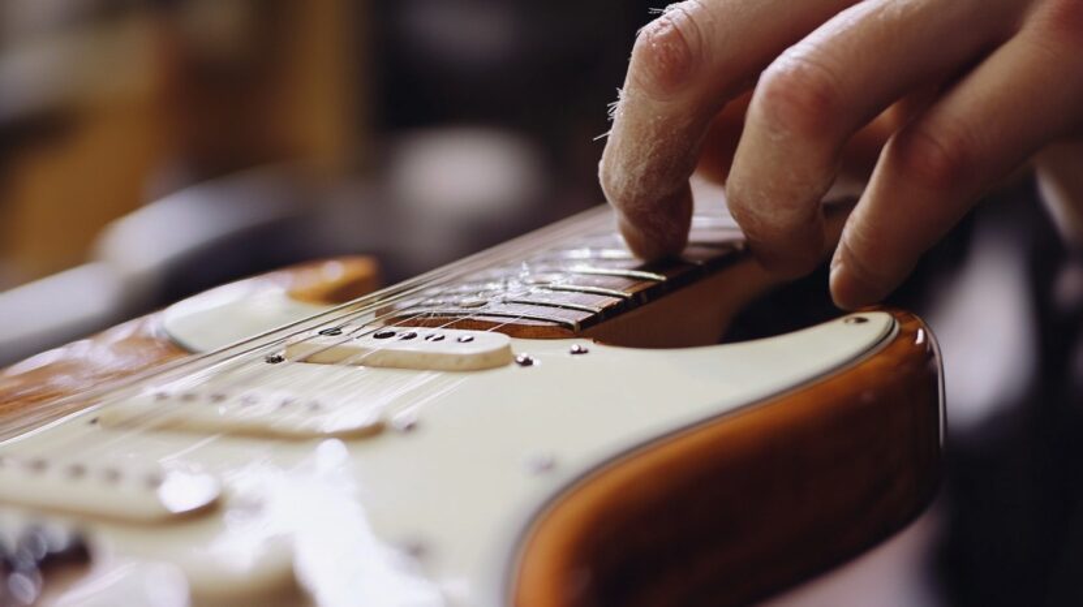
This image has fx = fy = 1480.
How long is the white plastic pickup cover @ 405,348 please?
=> ~6.4 centimeters.
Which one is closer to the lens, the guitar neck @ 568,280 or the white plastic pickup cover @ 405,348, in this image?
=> The white plastic pickup cover.
